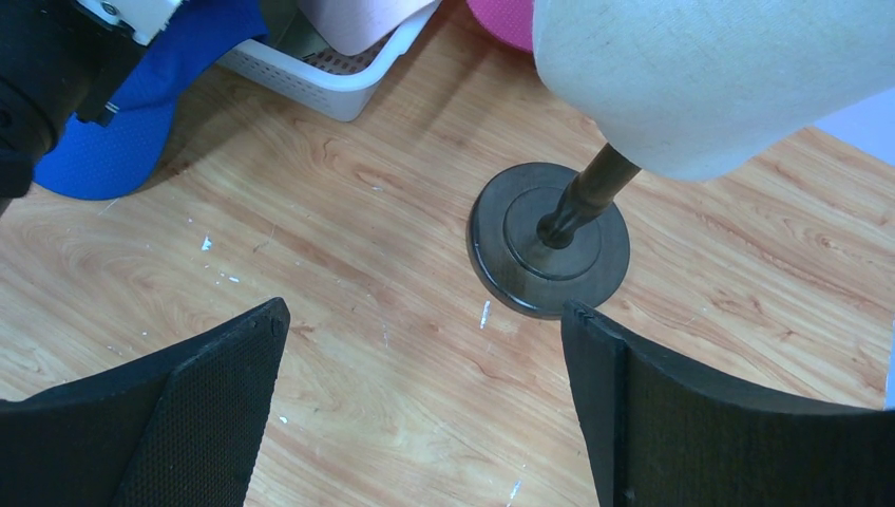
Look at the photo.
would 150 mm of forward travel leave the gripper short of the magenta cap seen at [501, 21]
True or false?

true

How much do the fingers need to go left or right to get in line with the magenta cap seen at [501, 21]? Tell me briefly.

59 mm to the right.

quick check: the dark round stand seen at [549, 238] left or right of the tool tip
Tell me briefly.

Right!

